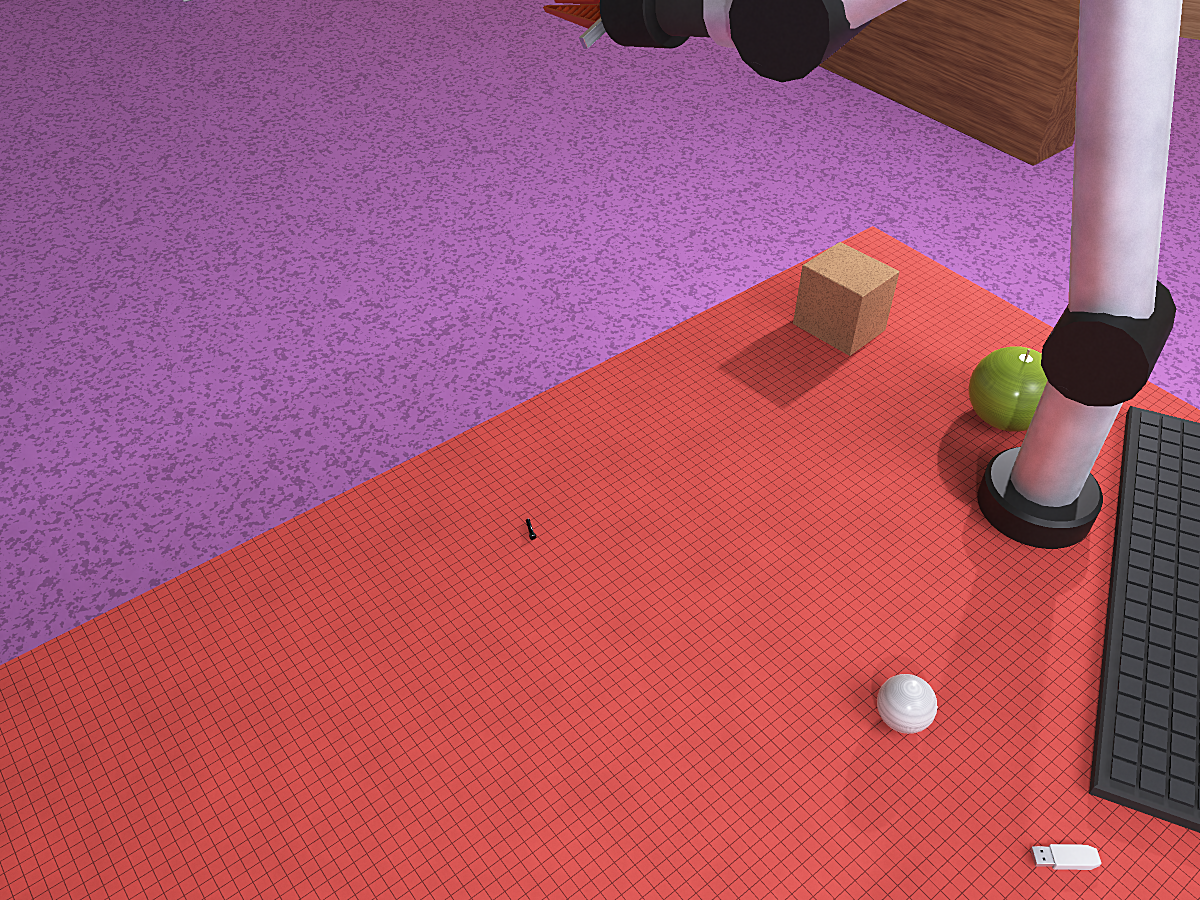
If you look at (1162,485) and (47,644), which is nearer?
(47,644)

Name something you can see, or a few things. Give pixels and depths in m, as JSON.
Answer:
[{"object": "plug", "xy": [1066, 857], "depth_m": 0.695}]

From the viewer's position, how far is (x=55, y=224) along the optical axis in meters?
2.41

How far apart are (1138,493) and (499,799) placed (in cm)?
61.8

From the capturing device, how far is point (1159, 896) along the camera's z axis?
684 millimetres

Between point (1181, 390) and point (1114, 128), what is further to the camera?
point (1181, 390)

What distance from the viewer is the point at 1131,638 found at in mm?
814

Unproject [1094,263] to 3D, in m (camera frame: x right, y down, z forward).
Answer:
(0.351, -0.133, 0.736)

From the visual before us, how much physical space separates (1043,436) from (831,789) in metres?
0.34

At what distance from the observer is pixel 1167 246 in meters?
2.35

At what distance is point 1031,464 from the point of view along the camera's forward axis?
2.860ft

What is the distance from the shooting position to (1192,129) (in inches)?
107.92

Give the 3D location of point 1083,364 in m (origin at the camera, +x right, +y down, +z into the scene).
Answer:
(0.361, -0.064, 0.772)

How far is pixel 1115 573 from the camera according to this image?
2.826 feet

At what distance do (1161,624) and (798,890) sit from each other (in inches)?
14.69

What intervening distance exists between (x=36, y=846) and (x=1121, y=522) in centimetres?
88.6

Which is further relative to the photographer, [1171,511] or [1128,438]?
[1128,438]

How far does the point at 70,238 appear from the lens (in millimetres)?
2367
